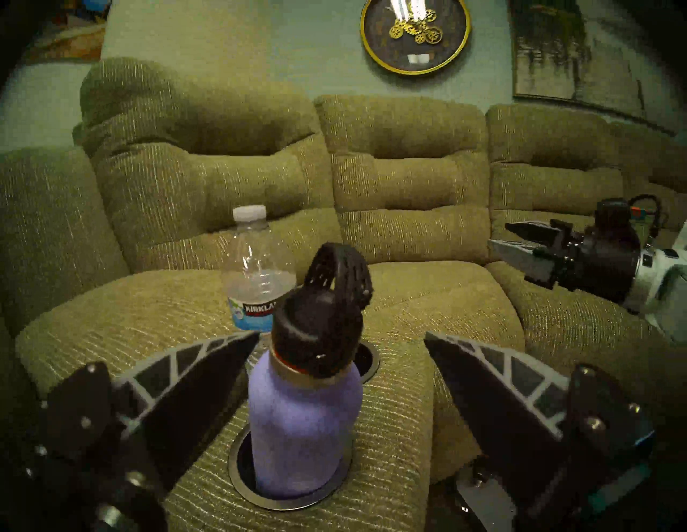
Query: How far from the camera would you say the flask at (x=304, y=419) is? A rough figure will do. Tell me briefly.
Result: I'd say 132 mm.
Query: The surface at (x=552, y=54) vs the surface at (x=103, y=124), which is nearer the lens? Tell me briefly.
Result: Going with the surface at (x=103, y=124).
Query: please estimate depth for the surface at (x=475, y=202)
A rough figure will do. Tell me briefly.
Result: Somewhere near 1005 mm.
